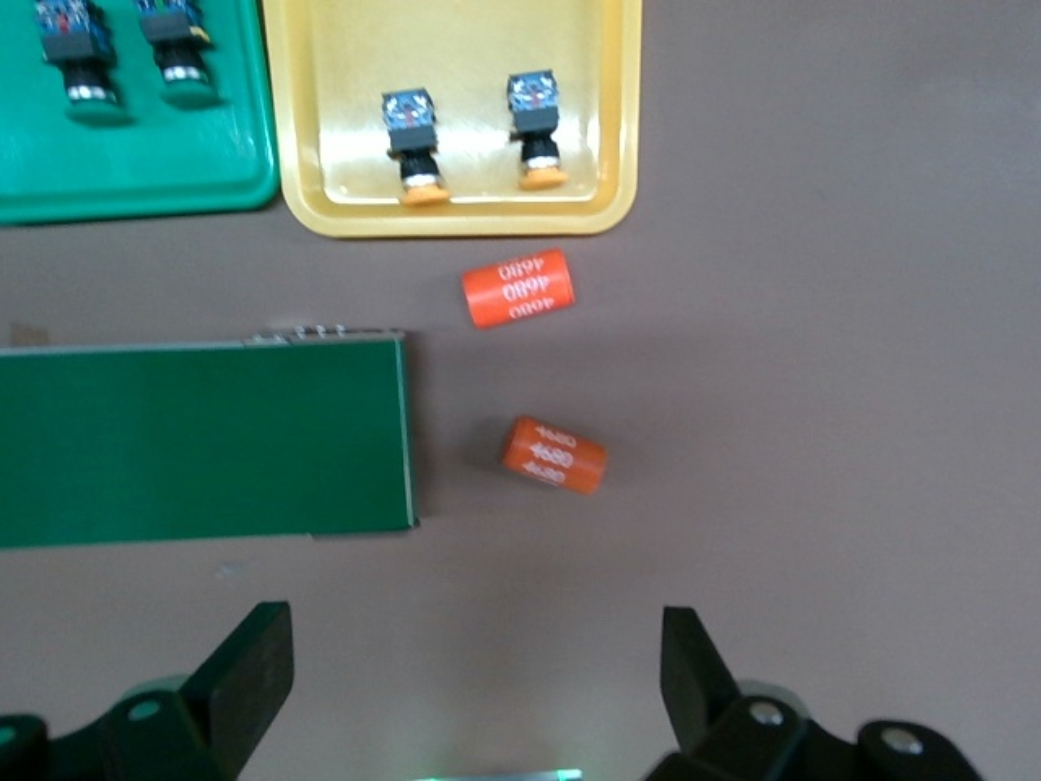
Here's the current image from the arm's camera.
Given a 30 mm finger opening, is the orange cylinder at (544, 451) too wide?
yes
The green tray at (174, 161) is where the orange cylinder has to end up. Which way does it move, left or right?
left
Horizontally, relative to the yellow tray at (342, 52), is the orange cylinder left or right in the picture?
right
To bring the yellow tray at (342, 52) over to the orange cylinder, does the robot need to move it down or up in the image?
down
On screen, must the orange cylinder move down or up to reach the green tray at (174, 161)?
up
